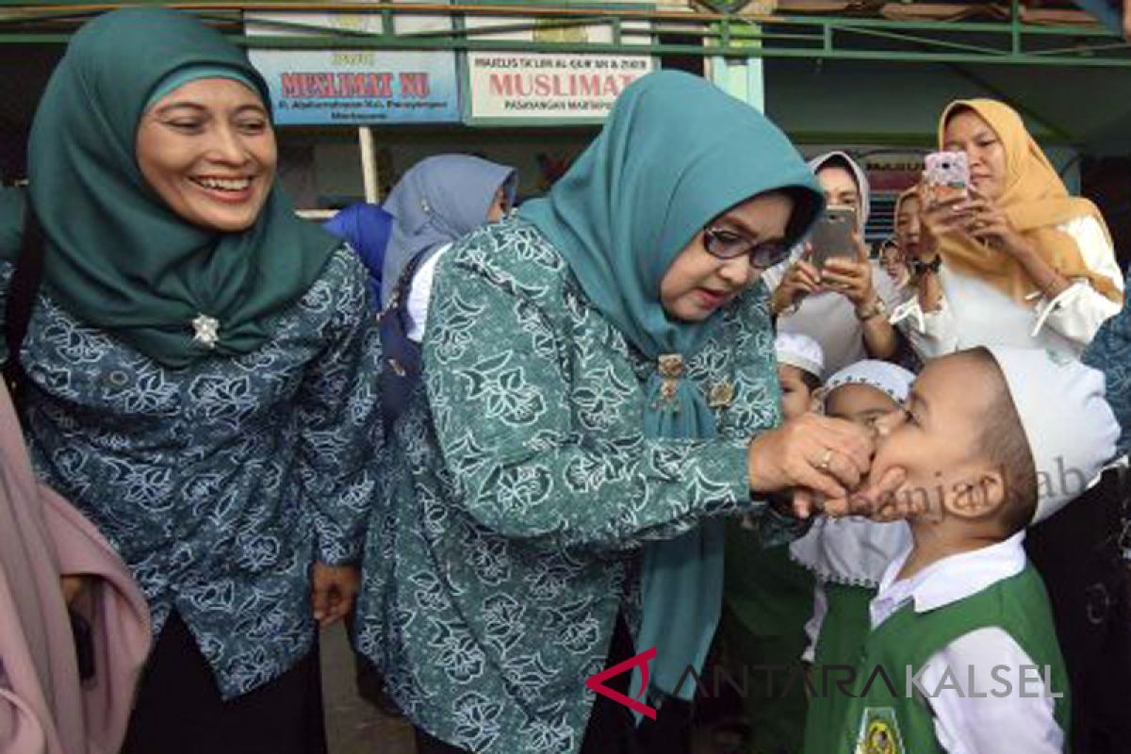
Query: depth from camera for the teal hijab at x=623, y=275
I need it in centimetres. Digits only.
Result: 122.2
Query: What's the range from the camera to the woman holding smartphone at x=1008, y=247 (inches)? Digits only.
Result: 74.8
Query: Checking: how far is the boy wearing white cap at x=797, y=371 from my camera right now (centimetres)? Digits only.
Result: 182.1
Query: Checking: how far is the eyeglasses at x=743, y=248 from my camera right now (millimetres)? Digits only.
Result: 1212
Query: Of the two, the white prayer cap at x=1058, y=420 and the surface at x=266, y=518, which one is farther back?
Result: surface at x=266, y=518
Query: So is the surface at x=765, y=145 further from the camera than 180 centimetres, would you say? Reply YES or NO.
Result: NO
